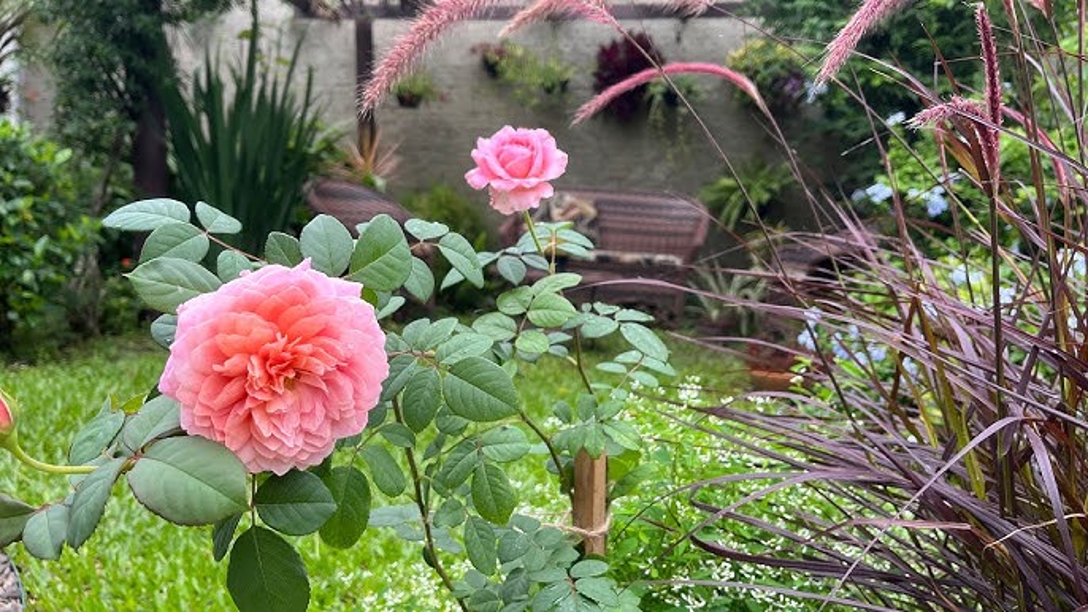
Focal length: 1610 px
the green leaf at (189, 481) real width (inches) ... 1.6
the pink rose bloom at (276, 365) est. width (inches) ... 3.8
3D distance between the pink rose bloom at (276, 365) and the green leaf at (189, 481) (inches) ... 2.6
